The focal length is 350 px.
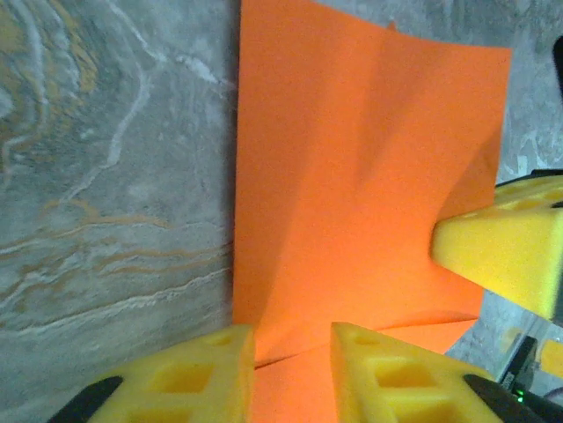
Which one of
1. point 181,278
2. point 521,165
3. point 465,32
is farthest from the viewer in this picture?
point 521,165

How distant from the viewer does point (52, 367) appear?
6.9cm

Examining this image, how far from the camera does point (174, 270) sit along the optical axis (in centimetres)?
8.4

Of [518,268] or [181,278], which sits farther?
[518,268]

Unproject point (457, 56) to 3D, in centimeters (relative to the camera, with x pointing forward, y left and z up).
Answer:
(13.9, -7.0, 6.3)

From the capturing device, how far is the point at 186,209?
84 millimetres

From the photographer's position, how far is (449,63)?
0.14 meters

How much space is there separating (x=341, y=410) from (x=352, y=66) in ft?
0.31

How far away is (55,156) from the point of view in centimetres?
6.4

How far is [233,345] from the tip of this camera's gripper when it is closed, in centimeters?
2.2

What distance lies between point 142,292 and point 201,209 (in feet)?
0.08

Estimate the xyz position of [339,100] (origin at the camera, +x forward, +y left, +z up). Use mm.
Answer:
(106, -16, 34)

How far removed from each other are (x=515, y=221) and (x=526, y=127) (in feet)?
0.68

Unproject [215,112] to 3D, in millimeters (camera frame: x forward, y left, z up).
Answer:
(85, 17, 24)

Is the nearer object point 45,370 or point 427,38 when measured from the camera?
point 45,370

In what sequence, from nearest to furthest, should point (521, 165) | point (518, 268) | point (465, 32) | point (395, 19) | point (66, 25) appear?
1. point (66, 25)
2. point (518, 268)
3. point (395, 19)
4. point (465, 32)
5. point (521, 165)

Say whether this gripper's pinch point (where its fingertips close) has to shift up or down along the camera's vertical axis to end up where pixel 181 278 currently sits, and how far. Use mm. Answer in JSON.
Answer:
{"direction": "up", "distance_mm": 18}

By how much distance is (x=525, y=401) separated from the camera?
330 millimetres

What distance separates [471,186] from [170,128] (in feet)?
0.43

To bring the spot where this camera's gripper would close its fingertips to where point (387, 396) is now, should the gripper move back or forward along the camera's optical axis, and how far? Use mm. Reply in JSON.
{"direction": "back", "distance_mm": 36}

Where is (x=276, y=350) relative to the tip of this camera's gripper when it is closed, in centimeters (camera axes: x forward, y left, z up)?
(1.7, 0.4, -0.9)

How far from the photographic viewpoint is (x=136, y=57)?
2.78 inches

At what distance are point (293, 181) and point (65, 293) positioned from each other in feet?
0.20

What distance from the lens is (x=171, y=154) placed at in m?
0.08

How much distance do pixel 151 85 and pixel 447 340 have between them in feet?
0.56

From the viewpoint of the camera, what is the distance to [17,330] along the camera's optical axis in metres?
0.06

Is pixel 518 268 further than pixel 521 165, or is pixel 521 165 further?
pixel 521 165
